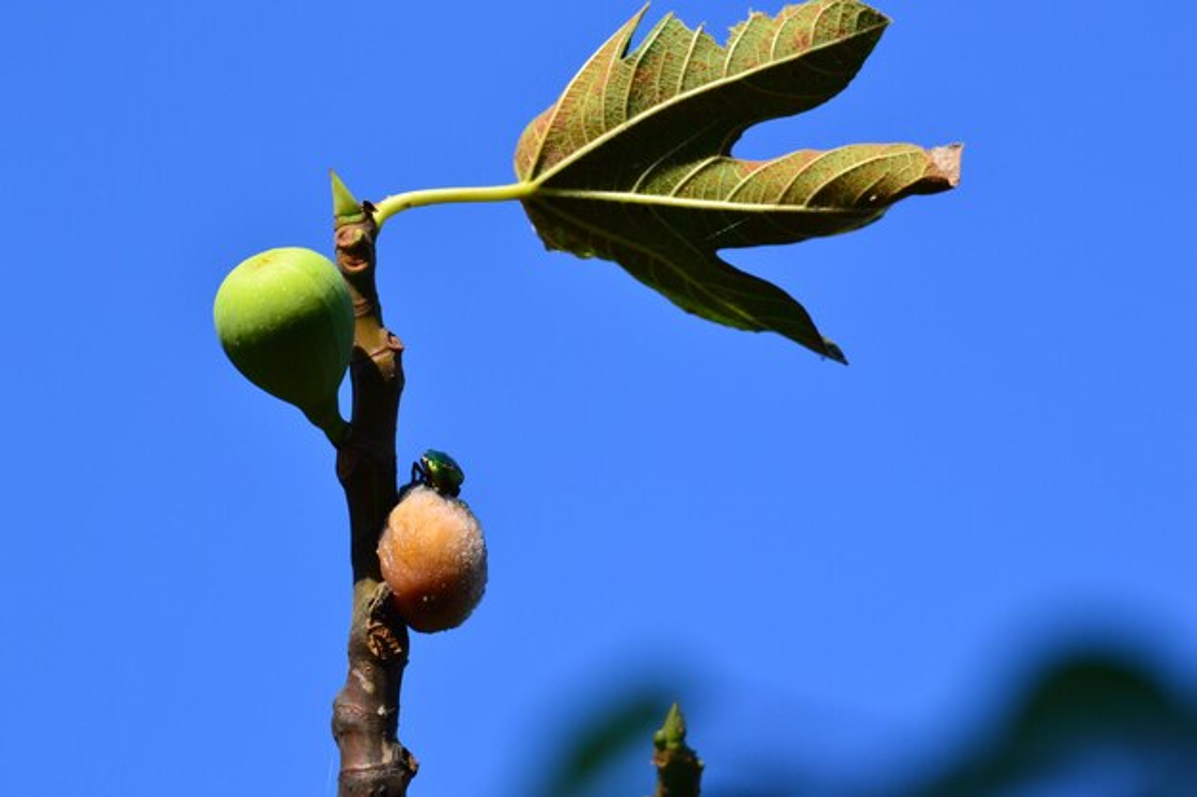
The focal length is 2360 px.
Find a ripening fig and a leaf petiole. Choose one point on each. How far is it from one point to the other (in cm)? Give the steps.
Ripening fig: at (289, 329), depth ≈ 58.8 cm
Leaf petiole: at (450, 197), depth ≈ 64.6 cm
Gap in the image plane ≈ 5.2 cm
Depth gap = 64.6 - 58.8 = 5.8 cm
Straight-line distance = sqrt(gap in the image plane^2 + depth gap^2) = sqrt(5.2^2 + 5.8^2) = 7.8 cm
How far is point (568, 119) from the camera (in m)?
0.668
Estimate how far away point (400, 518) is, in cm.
59.0
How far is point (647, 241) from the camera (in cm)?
67.3
